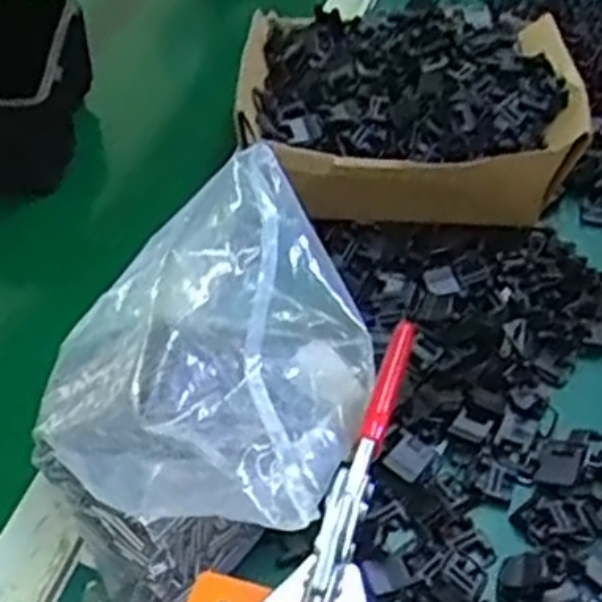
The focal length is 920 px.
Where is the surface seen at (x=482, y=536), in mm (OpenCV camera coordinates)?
(94, 122, 467)

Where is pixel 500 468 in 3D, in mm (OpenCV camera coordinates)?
(109, 92, 498)

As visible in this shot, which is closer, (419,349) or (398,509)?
(398,509)

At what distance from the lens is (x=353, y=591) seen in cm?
35.4

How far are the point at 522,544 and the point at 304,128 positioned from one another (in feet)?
1.004

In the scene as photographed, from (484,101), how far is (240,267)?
0.921 feet

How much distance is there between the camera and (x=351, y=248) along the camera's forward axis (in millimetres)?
611

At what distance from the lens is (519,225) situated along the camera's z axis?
62.4cm

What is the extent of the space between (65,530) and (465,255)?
0.299 meters

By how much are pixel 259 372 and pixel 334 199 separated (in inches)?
9.24

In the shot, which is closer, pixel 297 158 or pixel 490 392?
pixel 490 392

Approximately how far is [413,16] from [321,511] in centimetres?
45.2

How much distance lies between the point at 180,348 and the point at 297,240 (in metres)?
0.084

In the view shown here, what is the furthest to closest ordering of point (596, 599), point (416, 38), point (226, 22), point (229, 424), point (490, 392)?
point (226, 22) > point (416, 38) > point (490, 392) > point (596, 599) > point (229, 424)

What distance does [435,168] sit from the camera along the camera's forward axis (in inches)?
22.52

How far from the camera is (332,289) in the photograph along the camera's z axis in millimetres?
446

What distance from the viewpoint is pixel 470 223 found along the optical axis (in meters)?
0.612

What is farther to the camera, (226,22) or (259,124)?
(226,22)

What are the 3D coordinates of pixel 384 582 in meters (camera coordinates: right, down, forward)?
(0.041, 0.137, 0.440)

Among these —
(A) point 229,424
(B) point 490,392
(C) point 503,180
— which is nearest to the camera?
(A) point 229,424

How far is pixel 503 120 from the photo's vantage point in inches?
24.23

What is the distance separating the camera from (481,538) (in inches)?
18.33

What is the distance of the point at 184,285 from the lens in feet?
1.322
